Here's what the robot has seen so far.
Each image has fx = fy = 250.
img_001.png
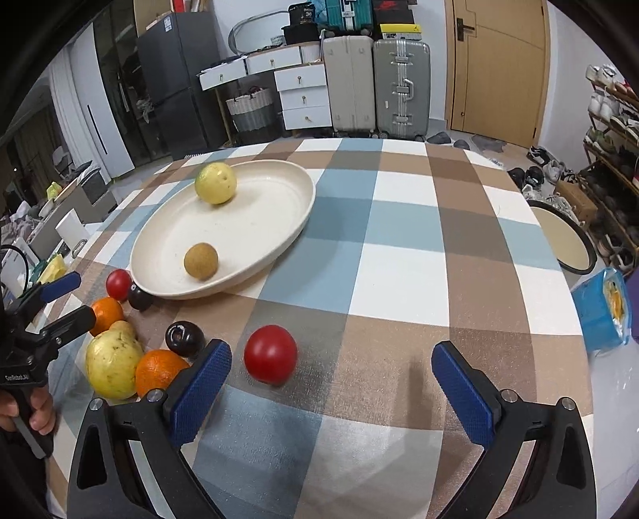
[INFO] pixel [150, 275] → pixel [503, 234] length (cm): 33
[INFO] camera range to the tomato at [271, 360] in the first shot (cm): 11
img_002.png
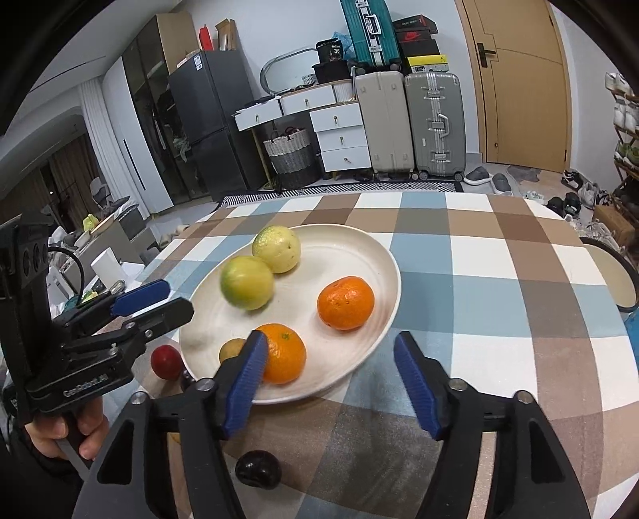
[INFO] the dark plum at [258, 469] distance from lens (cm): 10
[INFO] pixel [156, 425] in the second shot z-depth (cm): 6
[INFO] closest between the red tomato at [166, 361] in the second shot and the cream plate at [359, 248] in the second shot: red tomato
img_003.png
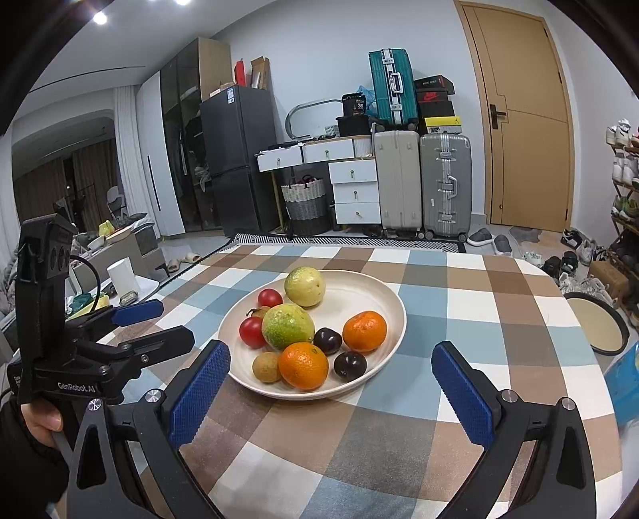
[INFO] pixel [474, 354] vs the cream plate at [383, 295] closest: pixel [474, 354]
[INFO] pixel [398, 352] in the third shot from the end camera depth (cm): 13
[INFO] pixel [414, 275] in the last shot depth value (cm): 34
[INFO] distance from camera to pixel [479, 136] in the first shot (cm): 151
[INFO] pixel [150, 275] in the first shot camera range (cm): 18
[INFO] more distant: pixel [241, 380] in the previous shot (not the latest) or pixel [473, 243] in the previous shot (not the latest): pixel [473, 243] in the previous shot (not the latest)
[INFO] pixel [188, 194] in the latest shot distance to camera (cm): 235
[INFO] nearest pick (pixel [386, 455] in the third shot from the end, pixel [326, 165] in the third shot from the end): pixel [386, 455] in the third shot from the end
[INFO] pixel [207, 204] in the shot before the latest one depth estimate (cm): 223
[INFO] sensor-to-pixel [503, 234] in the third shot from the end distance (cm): 18
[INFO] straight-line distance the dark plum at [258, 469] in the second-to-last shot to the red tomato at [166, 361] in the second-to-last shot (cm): 13
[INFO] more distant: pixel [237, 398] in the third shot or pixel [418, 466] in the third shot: pixel [237, 398] in the third shot
